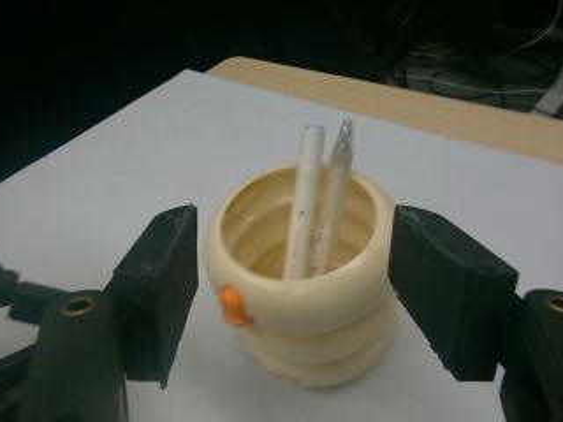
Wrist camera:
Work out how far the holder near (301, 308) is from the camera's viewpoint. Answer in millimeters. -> 162 millimetres.
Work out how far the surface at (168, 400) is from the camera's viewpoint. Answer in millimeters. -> 233 millimetres.
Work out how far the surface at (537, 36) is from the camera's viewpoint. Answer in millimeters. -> 1593 millimetres.
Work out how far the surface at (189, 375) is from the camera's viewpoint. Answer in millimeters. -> 243 millimetres.
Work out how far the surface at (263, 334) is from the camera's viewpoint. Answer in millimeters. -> 186 millimetres.
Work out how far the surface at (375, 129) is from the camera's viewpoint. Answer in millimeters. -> 396 millimetres.
